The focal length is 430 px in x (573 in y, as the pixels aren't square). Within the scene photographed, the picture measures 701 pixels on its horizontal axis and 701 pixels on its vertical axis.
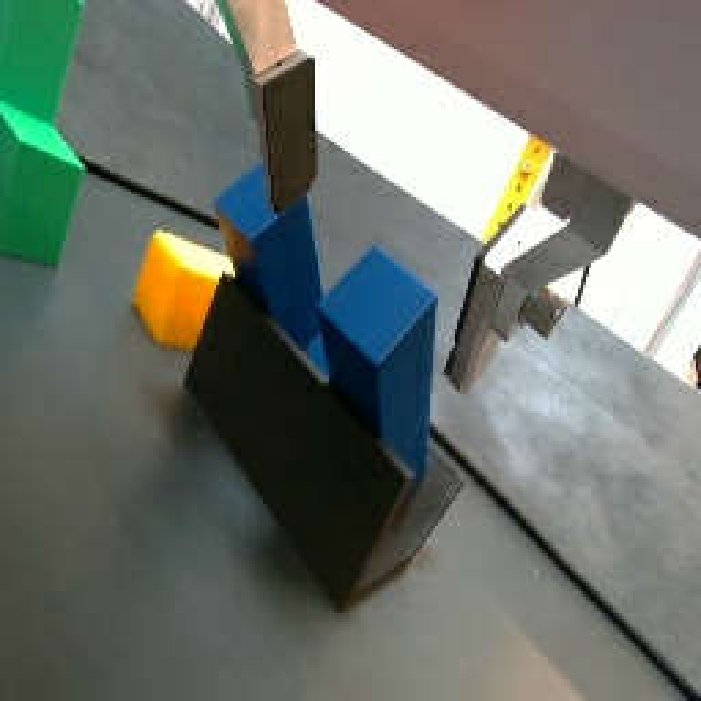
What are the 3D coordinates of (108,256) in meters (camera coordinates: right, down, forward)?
(-0.156, -0.049, 0.285)

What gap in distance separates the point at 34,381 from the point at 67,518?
0.056m

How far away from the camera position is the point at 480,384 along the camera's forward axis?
406 millimetres

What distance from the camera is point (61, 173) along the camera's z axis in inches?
8.52

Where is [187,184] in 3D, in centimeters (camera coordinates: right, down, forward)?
(-17.7, -14.5, 49.0)

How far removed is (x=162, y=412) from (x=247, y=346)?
0.044 m

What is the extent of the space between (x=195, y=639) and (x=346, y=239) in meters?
0.439

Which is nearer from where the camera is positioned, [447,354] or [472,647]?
[472,647]

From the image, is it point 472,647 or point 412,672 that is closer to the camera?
point 412,672

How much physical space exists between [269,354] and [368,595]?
8.7cm

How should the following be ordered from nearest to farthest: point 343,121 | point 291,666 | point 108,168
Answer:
1. point 291,666
2. point 108,168
3. point 343,121

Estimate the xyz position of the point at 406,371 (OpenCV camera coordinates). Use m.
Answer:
(0.023, 0.005, 0.153)

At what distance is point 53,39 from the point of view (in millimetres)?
232

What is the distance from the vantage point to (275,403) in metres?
0.184

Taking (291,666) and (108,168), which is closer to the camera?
(291,666)

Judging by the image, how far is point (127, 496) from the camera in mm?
145

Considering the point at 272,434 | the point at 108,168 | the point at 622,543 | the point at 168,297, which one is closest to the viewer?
the point at 272,434

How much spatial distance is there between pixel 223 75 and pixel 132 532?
53.1cm

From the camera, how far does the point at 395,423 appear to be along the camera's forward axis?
0.543 ft

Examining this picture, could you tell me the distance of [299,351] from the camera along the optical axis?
7.18 inches

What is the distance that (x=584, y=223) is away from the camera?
0.083 m

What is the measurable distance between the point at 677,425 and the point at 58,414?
455mm

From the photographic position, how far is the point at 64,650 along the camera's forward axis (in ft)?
0.331
